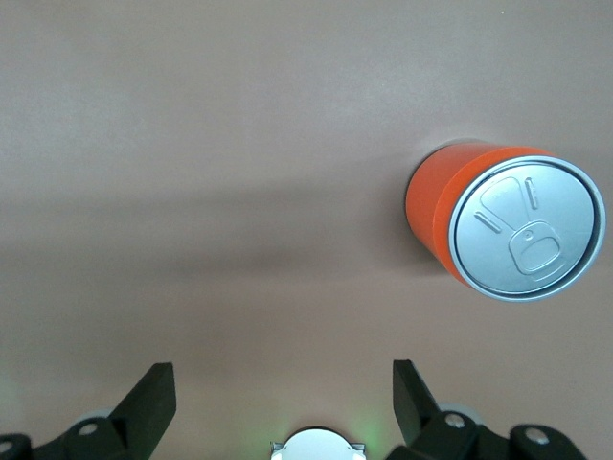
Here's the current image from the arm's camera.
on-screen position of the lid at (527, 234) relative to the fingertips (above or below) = above
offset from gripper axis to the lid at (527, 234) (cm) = right by 25.2, then up by 2.9
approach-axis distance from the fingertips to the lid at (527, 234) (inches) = 9.5
